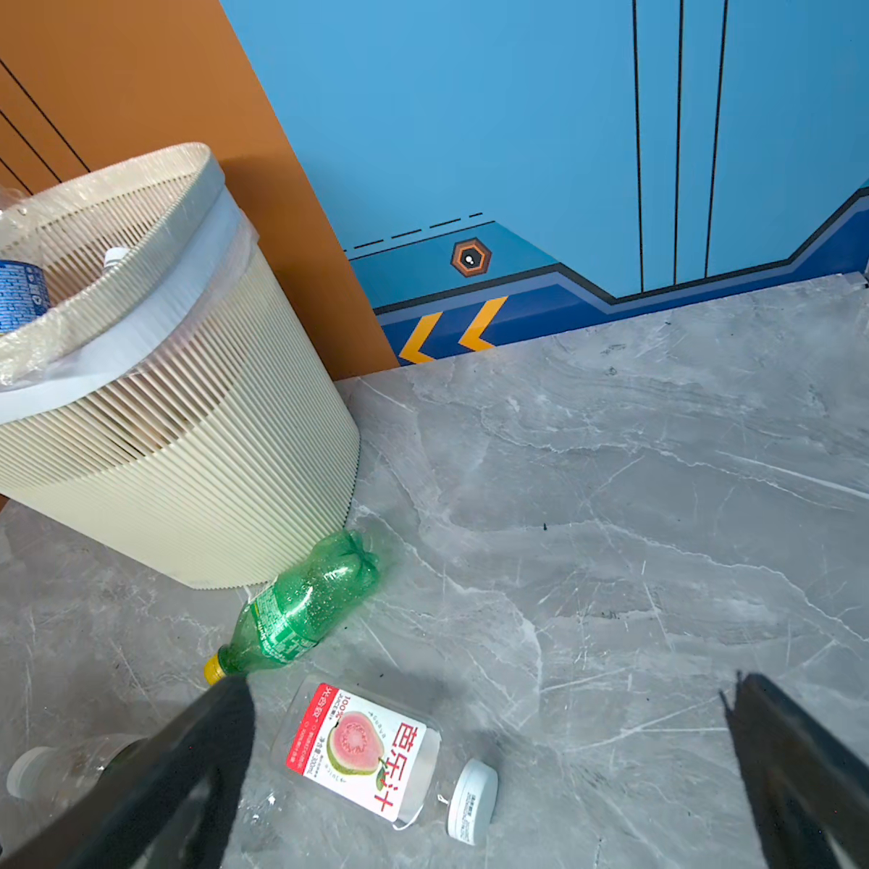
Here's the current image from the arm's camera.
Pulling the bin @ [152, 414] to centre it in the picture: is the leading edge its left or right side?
right
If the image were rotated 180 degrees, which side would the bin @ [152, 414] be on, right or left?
right
